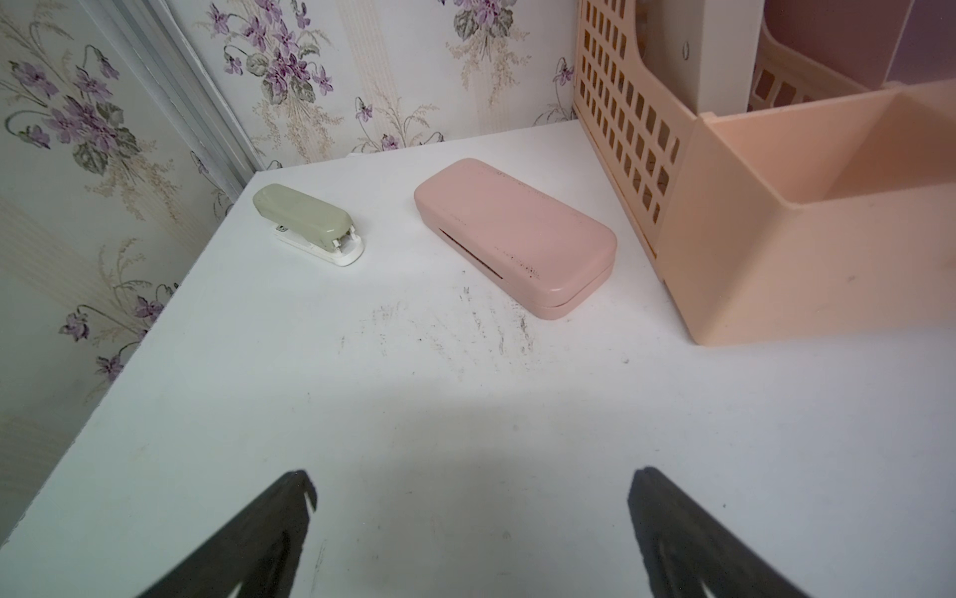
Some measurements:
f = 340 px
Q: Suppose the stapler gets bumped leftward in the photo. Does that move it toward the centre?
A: no
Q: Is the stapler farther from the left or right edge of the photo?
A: right
